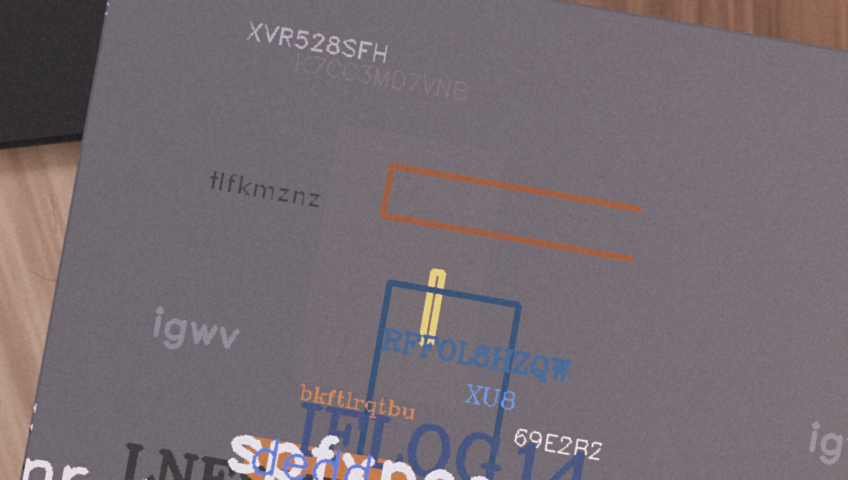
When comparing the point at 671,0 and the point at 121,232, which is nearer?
the point at 121,232

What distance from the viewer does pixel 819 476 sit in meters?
0.399

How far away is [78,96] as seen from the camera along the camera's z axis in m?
0.490

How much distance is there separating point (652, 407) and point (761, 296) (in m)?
0.036

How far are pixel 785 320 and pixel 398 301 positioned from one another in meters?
0.090

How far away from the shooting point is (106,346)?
0.400m

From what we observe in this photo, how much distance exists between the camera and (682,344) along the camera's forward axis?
40.0 cm

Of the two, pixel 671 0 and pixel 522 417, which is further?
pixel 671 0

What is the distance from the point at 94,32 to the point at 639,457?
201 millimetres

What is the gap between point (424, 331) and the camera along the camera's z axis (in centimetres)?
40.0

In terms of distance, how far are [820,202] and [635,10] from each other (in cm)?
11.8

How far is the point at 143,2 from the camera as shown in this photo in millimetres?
403

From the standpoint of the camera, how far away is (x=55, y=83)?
19.28 inches

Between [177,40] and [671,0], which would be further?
[671,0]

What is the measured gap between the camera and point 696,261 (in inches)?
15.79

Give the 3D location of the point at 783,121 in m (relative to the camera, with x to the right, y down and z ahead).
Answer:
(0.084, -0.028, 0.402)

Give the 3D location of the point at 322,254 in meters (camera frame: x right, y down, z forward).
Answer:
(-0.024, 0.003, 0.401)

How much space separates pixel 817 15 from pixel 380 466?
19.7 cm

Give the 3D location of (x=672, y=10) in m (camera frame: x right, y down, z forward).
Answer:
(0.072, -0.066, 0.499)

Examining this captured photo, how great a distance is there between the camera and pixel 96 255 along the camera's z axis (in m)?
0.401

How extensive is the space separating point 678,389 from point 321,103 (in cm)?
10.6
